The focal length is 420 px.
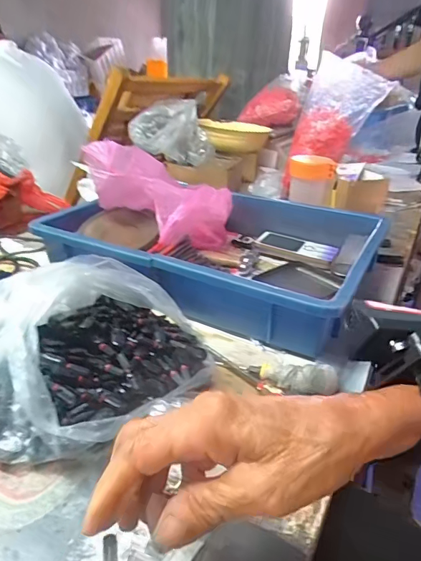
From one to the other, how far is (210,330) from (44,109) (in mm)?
1276

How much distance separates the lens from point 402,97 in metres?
1.53

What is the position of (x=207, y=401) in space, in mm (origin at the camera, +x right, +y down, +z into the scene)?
(-1, 55, 194)

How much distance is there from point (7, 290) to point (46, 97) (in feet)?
4.12

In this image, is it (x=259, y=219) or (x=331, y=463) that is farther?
(x=259, y=219)

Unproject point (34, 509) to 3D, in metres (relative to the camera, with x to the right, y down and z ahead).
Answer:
(-0.125, 0.162, 0.300)

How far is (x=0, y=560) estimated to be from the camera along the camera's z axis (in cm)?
26.9

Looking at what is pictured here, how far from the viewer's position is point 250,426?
0.610 feet

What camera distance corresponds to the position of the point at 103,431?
1.050 ft

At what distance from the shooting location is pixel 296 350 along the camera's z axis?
1.480 feet

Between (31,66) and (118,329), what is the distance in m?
1.35

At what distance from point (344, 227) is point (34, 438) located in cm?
50.5

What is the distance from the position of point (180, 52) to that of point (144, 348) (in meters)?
1.55

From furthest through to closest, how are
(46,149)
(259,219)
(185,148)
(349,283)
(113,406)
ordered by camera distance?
(46,149) → (185,148) → (259,219) → (349,283) → (113,406)

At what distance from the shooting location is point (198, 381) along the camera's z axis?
0.39 meters

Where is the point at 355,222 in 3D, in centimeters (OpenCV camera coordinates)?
(21.5, -8.6, 63.1)

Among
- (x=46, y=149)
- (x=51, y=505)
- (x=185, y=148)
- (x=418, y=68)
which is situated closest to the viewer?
(x=51, y=505)

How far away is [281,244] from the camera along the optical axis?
2.245 ft

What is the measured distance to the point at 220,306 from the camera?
0.47 m

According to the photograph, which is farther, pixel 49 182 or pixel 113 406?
pixel 49 182

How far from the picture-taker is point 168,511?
19.0cm

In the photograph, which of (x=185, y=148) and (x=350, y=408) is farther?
(x=185, y=148)

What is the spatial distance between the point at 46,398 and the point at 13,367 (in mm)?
34
